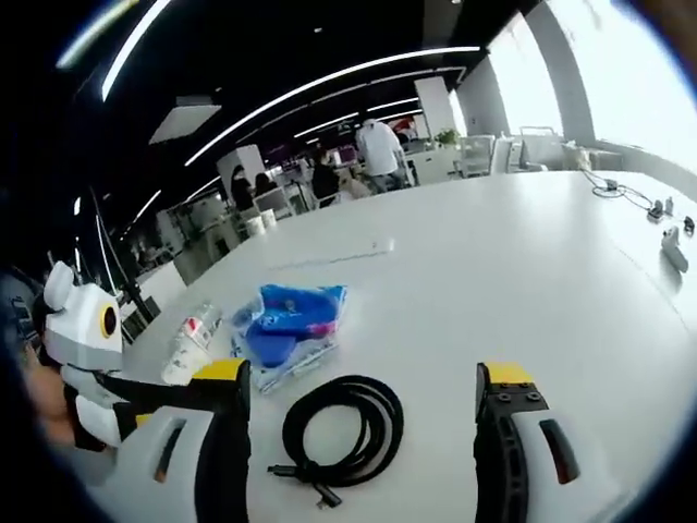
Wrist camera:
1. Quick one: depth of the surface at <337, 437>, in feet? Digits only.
0.5
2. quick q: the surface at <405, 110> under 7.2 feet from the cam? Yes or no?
No.
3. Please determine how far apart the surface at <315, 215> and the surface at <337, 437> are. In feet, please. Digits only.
3.1
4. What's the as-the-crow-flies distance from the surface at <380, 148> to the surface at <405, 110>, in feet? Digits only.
12.1
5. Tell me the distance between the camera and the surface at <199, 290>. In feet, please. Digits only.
2.0
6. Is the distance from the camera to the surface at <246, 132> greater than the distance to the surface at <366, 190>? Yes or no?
Yes.
